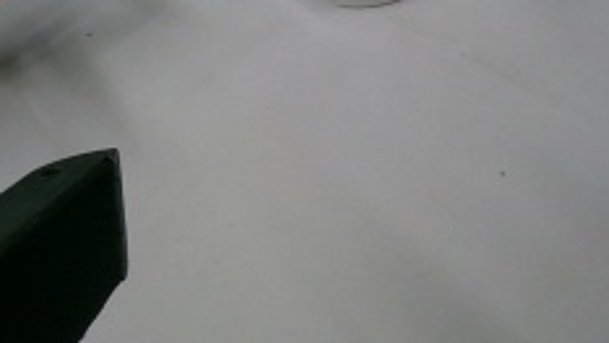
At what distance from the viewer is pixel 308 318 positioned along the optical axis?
0.23 m

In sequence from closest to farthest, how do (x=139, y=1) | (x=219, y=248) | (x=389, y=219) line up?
1. (x=389, y=219)
2. (x=219, y=248)
3. (x=139, y=1)

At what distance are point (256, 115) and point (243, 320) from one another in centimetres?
11.0

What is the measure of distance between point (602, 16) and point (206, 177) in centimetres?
21.0

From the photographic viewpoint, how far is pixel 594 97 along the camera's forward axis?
239 millimetres

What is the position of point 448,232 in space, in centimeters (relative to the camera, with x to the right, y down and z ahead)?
(5.8, 2.4, 22.8)

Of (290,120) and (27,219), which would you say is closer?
(27,219)

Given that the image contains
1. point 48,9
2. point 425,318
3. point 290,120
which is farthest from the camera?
point 48,9

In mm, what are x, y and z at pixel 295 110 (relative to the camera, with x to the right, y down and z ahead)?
(-4, -32, 293)

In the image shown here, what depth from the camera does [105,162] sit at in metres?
0.09

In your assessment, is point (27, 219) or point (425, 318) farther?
point (425, 318)

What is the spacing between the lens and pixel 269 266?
0.25 m

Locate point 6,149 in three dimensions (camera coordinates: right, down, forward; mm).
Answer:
(-181, -14, 354)

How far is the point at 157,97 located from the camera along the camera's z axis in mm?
334

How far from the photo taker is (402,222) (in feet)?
0.78

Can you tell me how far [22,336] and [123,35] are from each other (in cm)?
34.4

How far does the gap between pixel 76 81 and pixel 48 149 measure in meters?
0.05

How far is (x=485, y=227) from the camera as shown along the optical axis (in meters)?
0.22

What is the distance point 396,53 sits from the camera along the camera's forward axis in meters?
0.29

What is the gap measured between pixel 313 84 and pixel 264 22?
0.226 ft

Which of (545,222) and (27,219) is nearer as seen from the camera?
(27,219)

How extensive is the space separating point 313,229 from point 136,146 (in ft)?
0.41

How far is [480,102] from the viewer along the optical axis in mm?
257
